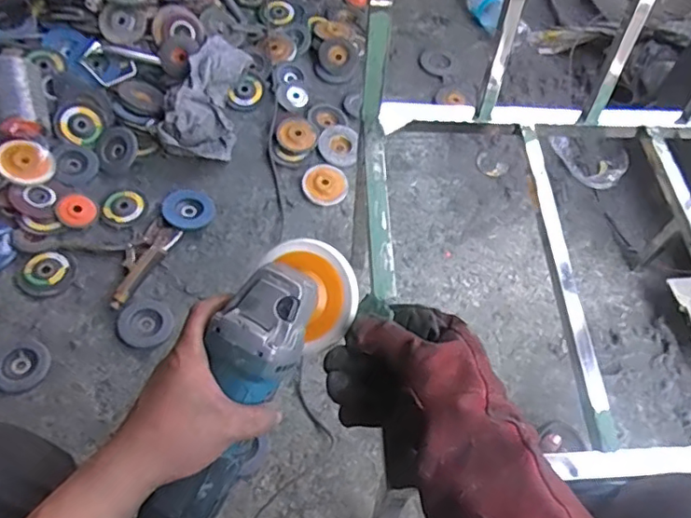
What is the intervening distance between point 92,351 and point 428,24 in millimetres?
1119

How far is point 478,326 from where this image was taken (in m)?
1.08

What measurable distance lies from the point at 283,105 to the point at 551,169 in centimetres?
62.7

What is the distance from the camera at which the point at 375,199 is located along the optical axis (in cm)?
65.6

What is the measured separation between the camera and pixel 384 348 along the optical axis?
43.7cm

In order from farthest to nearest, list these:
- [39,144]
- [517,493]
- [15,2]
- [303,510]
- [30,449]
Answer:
1. [15,2]
2. [39,144]
3. [303,510]
4. [30,449]
5. [517,493]

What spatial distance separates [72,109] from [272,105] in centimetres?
40.1

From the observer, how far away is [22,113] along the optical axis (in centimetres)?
110.2

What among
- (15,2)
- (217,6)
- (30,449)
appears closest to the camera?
(30,449)

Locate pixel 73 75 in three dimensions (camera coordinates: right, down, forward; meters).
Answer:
(-0.555, -0.374, 1.221)

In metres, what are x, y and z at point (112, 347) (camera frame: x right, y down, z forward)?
(-0.409, 0.158, 1.020)

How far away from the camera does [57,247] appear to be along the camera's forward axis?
1.09 meters

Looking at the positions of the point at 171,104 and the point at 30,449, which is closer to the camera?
the point at 30,449

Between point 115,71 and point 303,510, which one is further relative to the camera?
point 115,71

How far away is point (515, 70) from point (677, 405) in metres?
0.87

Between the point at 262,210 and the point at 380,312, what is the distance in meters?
0.74

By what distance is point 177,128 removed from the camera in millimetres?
1150

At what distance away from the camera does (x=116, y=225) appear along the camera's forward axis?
1114mm

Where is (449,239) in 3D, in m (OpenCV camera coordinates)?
(0.221, -0.039, 1.173)

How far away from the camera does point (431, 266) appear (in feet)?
3.74

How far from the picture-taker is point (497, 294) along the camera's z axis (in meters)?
1.11

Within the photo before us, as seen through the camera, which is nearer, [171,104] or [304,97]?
[171,104]

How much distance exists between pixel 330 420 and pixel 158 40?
0.89 m
